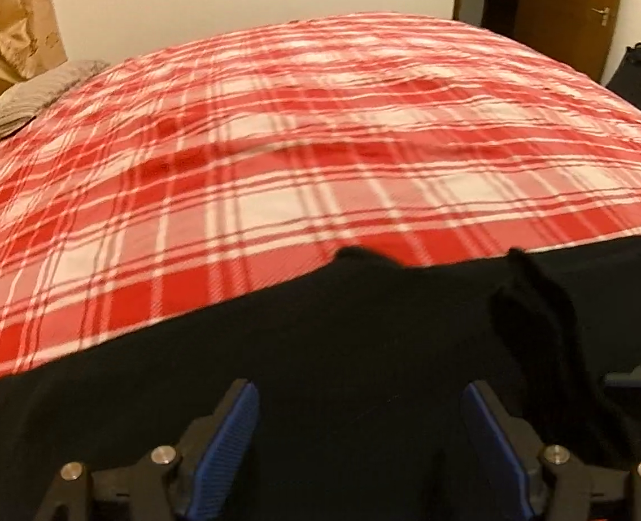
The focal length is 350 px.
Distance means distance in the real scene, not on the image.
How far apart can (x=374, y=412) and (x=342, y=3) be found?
2.36m

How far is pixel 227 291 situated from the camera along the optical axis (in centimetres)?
19.3

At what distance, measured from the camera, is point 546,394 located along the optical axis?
0.12m

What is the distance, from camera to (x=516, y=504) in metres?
0.05

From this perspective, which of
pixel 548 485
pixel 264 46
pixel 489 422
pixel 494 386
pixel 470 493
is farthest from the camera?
pixel 264 46

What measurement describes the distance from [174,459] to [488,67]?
2.391 feet

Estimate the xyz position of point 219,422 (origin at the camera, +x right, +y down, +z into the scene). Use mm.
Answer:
(-30, 45, 88)

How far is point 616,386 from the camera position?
117 mm

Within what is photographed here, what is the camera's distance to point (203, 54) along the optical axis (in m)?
0.74

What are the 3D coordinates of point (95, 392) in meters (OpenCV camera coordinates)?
(-0.111, 0.059, 0.133)

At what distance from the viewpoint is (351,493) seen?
0.378 feet

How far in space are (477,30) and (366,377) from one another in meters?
1.33

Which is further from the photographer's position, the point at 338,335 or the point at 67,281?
the point at 67,281

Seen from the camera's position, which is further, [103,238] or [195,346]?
[103,238]

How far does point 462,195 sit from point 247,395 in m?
0.23

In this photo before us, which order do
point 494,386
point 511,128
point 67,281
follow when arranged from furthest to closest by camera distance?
point 511,128 > point 67,281 > point 494,386

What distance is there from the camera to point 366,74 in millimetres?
491

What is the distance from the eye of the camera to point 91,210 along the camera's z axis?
0.27 meters

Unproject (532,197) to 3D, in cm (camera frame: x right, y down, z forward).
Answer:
(18.0, -5.9, 25.4)

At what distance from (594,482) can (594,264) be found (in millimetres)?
189

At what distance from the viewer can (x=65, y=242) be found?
0.24m

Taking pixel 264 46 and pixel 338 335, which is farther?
pixel 264 46

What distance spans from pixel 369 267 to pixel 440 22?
1.34m
